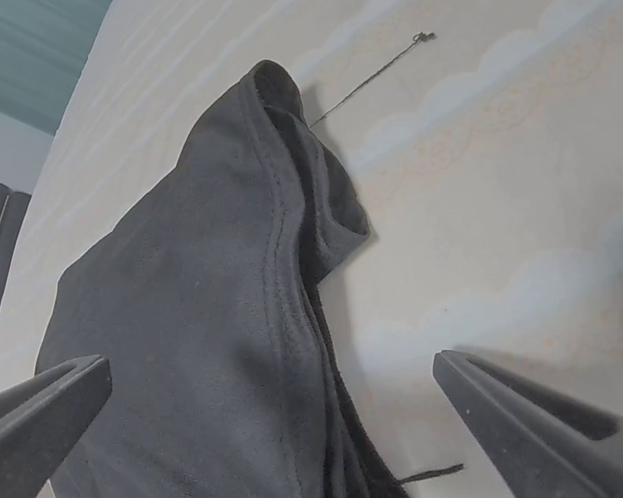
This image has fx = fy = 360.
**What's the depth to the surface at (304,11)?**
Roughly 19.5cm.

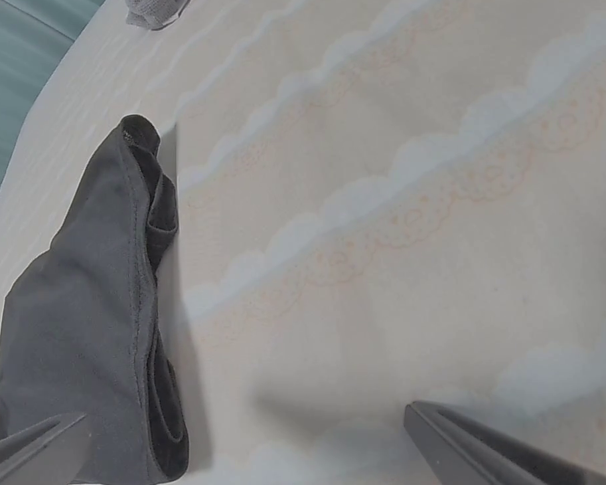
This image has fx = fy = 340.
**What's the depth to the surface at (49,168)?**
Roughly 44.2cm.

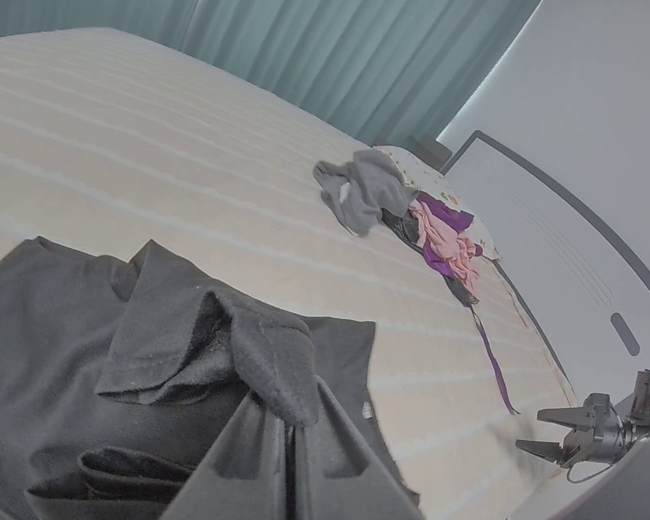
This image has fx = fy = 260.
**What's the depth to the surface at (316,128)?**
Roughly 95.1cm.

